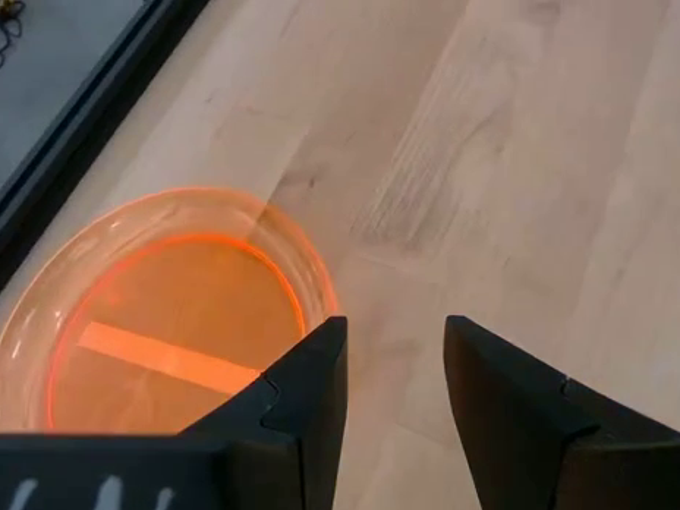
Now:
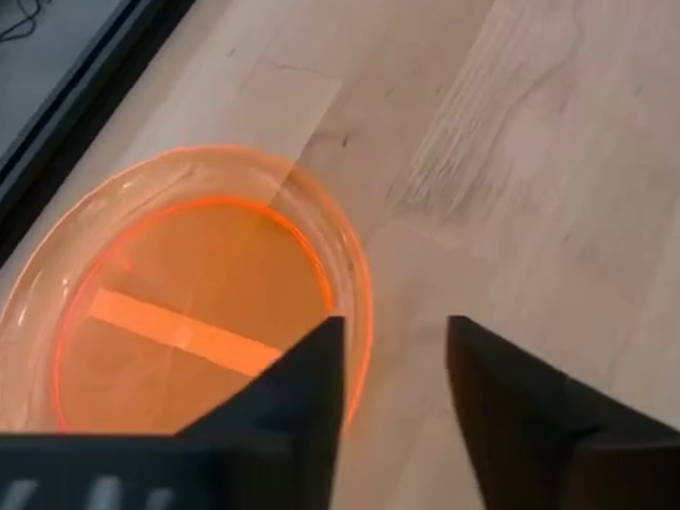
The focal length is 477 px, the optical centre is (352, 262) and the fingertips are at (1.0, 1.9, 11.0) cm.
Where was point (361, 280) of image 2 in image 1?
[329, 306]
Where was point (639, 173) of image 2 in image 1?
[565, 205]
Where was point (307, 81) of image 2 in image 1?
[277, 127]
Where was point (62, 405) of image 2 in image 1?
[55, 426]
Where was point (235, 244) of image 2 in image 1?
[215, 276]
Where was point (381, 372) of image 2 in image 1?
[353, 386]
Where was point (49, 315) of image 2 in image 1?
[42, 347]
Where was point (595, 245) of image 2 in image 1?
[531, 266]
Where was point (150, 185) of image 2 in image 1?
[136, 224]
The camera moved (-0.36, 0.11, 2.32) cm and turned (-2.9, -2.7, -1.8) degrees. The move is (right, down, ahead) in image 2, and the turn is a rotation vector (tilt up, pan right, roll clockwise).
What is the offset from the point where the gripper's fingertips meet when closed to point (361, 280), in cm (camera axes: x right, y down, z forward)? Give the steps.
Match in image 1: (329, 306)
Lens distortion: small
Without the rotation = (329, 306) rotated by (2.9, 2.7, 1.8) degrees = (351, 281)
Disparity in x = 351 − 361 = -10 px
Pixels from centre = 351 − 352 = -1 px
Depth = (focal length × move right − pixels from centre × move ahead) ÷ disparity = (477 × (-0.36) − (-1) × 2.32) ÷ (-10) = (-171.72 − (-2.32)) ÷ (-10) = -169.4 ÷ (-10) = 16.9 cm
Right of the camera = (x − centre x) × depth ÷ focal length = (361 − 352) × 16.9 ÷ 477 = 0.3 cm
Down from the camera = (y − centre y) × depth ÷ focal length = (280 − 262) × 16.9 ÷ 477 = 0.6 cm
From the fingertips = (right, down, depth) − fingertips = (0.3, 0.6, 16.9) − (1.0, 1.9, 11.0) = (-0.7, -1.3, 5.9) cm
Between the fingers? no
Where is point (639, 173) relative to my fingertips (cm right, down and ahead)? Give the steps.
Match in image 1: (565, 205)
Lens distortion: small
Without the rotation = (565, 205) rotated by (2.9, 2.7, 1.8) degrees = (596, 186)
Disparity in x = 596 − 639 = -43 px
Pixels from centre = 596 − 352 = 244 px
Depth = (focal length × move right − pixels from centre × move ahead) ÷ disparity = (477 × (-0.36) − 244 × 2.32) ÷ (-43) = (-171.72 − 566.08) ÷ (-43) = -737.8 ÷ (-43) = 17.2 cm
Right of the camera ≈ 10.5 cm
Down from the camera ≈ -3.3 cm
From the fingertips = (right, down, depth) − fingertips = (10.5, -3.3, 17.2) − (1.0, 1.9, 11.0) = (9.5, -5.2, 6.2) cm
Between the fingers? no
